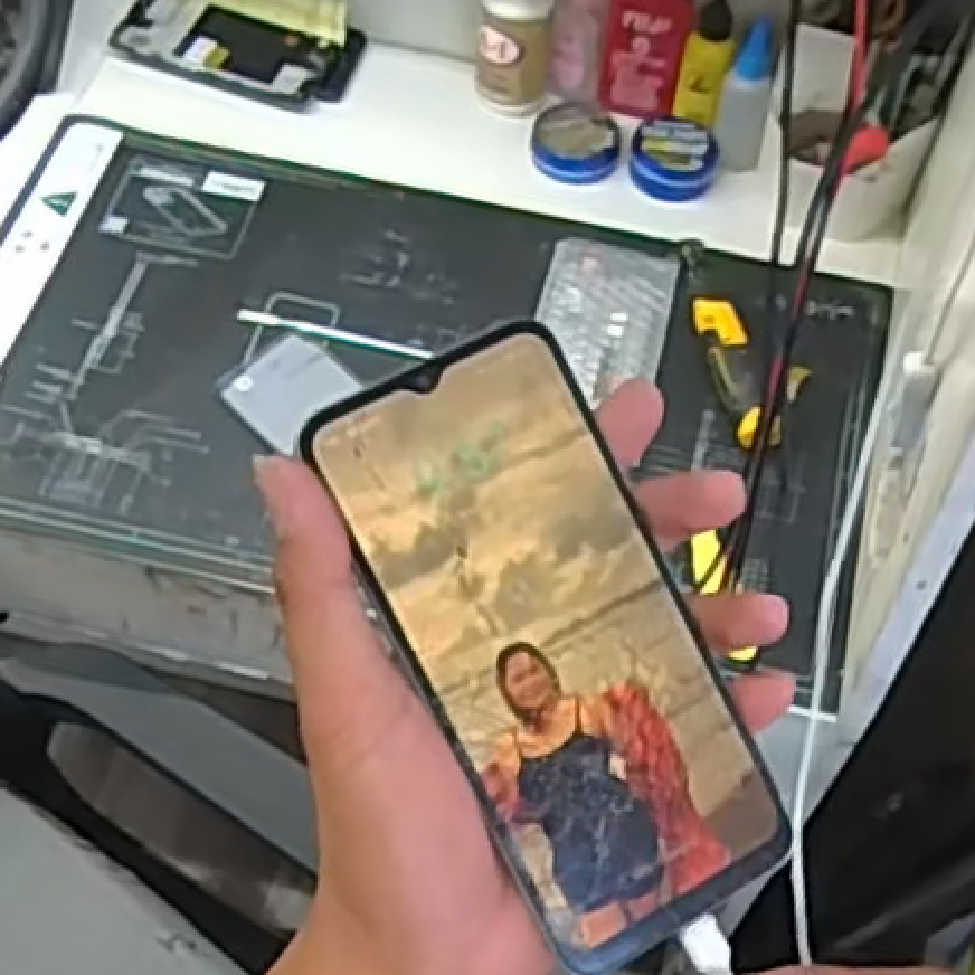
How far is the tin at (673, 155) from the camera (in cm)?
94.6
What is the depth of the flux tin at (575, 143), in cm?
96.5
